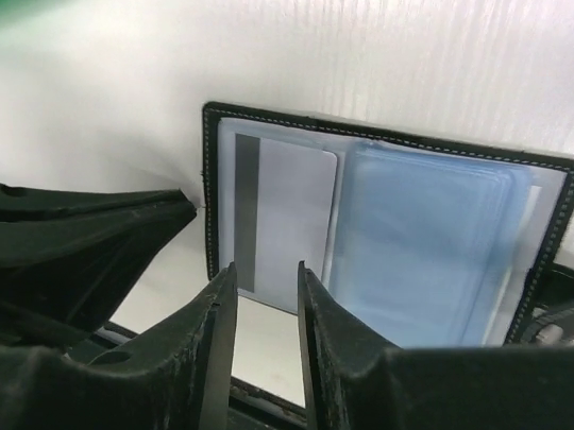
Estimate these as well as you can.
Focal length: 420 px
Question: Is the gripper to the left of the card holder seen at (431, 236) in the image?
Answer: Yes

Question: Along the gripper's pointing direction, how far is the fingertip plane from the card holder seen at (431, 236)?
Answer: Roughly 0.023 m

